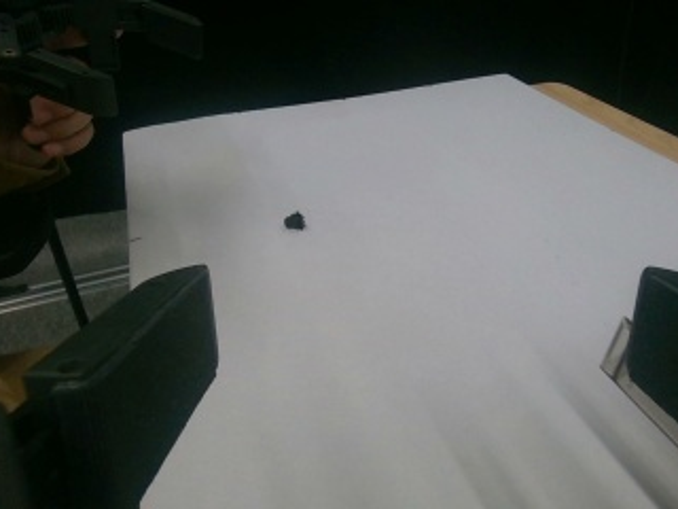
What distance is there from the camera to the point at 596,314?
290 millimetres

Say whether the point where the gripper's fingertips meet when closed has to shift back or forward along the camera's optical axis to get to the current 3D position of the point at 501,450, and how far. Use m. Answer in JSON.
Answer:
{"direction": "forward", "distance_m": 0.111}

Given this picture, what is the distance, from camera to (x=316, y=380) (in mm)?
259

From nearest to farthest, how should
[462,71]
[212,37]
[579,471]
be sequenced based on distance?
[579,471], [212,37], [462,71]

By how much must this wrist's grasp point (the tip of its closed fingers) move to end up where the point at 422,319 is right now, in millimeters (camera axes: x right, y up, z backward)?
(37, -35, -181)

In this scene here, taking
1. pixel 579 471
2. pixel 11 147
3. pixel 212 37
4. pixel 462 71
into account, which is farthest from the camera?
pixel 462 71

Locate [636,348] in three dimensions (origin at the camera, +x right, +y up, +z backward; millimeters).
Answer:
(57, -18, -84)

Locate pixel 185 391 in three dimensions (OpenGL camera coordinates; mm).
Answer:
(-25, -23, -78)

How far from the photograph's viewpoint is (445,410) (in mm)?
241

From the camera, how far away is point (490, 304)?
300 millimetres

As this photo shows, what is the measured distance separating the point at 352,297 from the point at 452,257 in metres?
0.09

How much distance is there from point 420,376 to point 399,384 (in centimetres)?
1.4

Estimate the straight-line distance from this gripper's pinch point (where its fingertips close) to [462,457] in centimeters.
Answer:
15.0

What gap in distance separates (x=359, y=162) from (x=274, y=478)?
31.1cm

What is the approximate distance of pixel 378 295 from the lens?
0.31 meters

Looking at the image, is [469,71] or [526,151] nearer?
[526,151]

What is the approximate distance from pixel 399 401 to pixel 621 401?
4.80 inches

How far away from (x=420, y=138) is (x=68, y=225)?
1479 millimetres

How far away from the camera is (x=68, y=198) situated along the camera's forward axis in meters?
1.43

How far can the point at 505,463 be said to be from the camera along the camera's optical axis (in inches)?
8.58

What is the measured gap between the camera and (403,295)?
0.31m

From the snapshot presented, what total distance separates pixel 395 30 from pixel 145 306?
1277 millimetres

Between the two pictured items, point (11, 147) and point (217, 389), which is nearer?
point (217, 389)

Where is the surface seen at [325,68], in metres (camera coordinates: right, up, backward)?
(-0.034, 0.484, -1.204)

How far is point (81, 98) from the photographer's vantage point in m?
0.25

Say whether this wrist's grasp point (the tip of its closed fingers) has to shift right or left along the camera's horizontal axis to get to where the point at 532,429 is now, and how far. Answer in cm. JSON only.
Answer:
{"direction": "right", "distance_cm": 8.4}

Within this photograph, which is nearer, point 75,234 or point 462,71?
point 462,71
